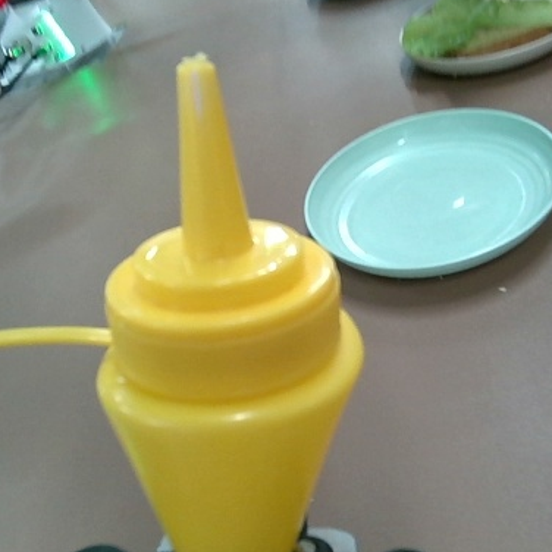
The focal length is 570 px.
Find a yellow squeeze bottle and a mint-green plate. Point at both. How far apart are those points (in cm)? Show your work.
Yellow squeeze bottle: at (232, 364), depth ≈ 6.7 cm
Mint-green plate: at (438, 191), depth ≈ 45.3 cm
Difference in the image plane ≈ 14.7 cm
Depth difference = 45.3 - 6.7 = 38.6 cm
Distance = sqrt(difference in the image plane^2 + depth difference^2) = sqrt(14.7^2 + 38.6^2) = 41.3 cm
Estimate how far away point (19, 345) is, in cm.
49.0
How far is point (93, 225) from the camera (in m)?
0.601
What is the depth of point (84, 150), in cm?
75.2
